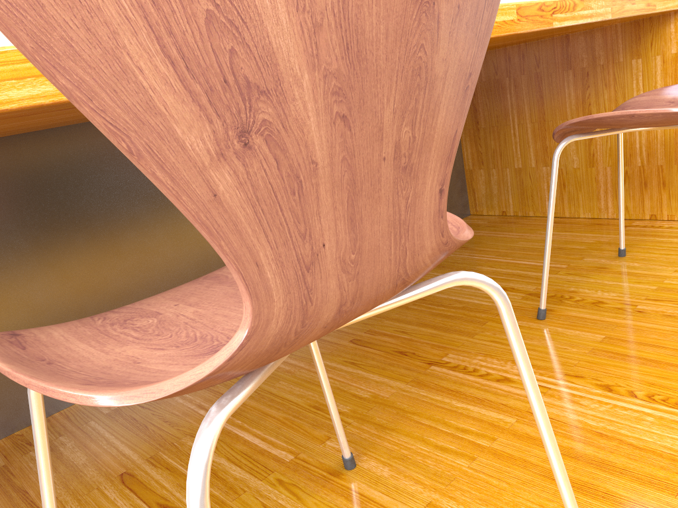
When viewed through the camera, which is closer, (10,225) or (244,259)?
(244,259)

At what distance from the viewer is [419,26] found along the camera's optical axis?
0.36m

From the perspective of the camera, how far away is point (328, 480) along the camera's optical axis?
0.84 metres

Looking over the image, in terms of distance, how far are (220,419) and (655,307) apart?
42.7 inches

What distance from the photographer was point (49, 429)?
1145mm

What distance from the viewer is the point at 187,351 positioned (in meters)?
0.42

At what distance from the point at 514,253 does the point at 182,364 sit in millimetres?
1390

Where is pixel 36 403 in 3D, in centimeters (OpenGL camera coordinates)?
(-27, -13, -52)

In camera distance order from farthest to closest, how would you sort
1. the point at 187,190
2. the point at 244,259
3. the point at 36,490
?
the point at 36,490 → the point at 244,259 → the point at 187,190

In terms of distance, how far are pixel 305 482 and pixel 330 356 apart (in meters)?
0.40

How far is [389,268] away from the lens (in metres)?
0.40

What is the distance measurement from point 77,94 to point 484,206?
1958 millimetres

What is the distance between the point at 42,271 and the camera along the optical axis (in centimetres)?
117

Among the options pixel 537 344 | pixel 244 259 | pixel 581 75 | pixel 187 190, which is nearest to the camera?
pixel 187 190

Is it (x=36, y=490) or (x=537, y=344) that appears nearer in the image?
(x=36, y=490)

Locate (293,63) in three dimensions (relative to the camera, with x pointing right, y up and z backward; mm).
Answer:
(-23, 97, -299)

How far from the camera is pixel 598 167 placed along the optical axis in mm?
1757

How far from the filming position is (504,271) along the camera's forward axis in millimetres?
1517

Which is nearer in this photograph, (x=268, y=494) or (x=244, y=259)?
(x=244, y=259)

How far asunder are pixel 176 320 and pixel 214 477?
50 centimetres

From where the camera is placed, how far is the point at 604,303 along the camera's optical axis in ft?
4.01

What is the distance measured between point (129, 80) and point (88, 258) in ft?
3.53

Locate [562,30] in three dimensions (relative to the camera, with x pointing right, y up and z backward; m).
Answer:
(0.50, 0.50, -1.31)
